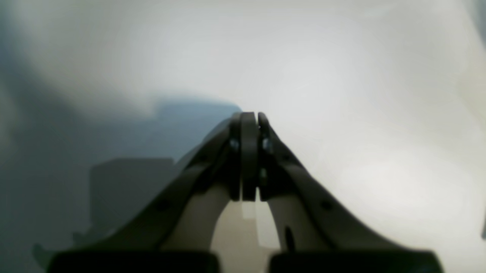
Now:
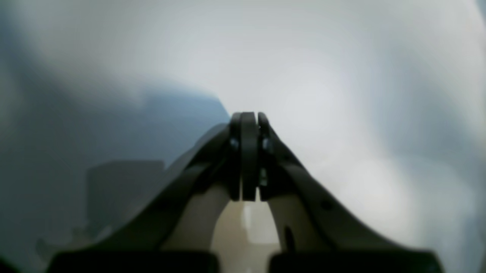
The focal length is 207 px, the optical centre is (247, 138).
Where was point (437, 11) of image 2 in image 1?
out of view
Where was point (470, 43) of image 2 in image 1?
out of view
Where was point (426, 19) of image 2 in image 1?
out of view
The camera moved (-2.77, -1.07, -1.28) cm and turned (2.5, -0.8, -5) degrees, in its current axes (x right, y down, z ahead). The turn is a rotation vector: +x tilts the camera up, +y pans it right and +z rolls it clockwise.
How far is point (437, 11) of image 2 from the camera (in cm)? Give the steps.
In image 1: out of view, so can't triangulate
Depth by eye ≈ 12.7 cm
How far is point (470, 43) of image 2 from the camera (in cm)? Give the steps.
In image 1: out of view, so can't triangulate
Depth by eye ≈ 12.7 cm
